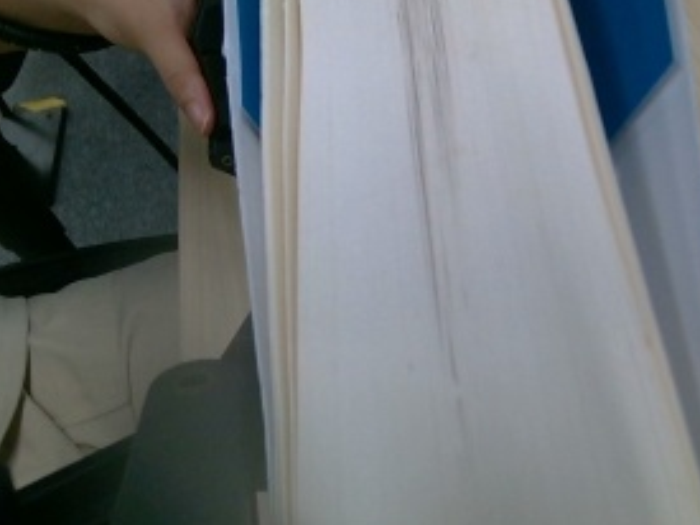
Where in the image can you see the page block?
[439,261]

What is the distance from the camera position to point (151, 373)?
381 millimetres

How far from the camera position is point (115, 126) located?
1475mm

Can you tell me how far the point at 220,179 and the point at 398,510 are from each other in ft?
1.142

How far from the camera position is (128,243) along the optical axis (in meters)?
0.556

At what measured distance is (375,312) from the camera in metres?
0.067

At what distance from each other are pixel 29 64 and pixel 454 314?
1940 millimetres

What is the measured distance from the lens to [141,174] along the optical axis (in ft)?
4.505

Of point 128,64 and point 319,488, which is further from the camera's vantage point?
point 128,64

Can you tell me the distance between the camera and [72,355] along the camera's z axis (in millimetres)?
394

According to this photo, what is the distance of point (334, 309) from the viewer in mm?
68

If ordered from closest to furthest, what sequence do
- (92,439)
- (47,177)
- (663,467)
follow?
(663,467), (92,439), (47,177)

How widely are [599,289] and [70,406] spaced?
386mm

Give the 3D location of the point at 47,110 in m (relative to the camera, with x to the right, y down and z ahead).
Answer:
(-0.787, -0.400, 1.544)

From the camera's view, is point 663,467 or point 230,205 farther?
point 230,205

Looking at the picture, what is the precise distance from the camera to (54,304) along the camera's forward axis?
0.431 meters

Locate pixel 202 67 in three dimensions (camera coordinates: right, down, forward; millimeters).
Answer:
(-68, -91, 266)
